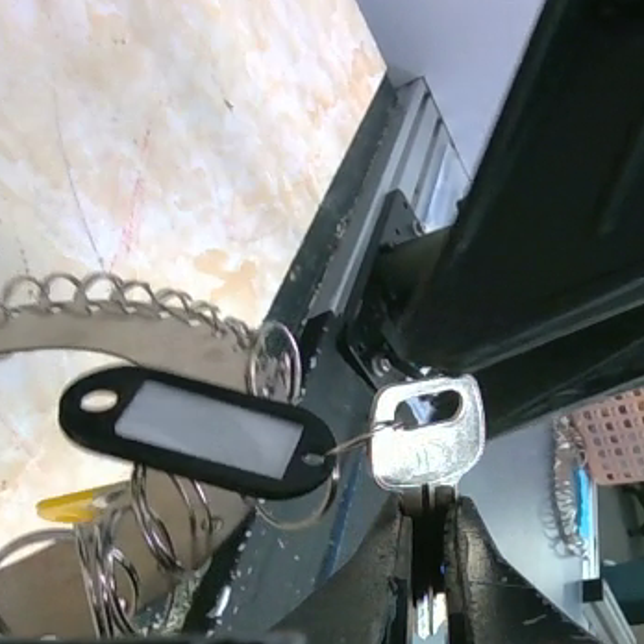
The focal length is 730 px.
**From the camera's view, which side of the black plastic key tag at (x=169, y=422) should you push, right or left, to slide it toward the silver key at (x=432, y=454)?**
Left

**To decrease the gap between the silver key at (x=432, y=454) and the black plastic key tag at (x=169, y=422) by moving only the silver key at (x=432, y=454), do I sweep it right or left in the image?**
Left

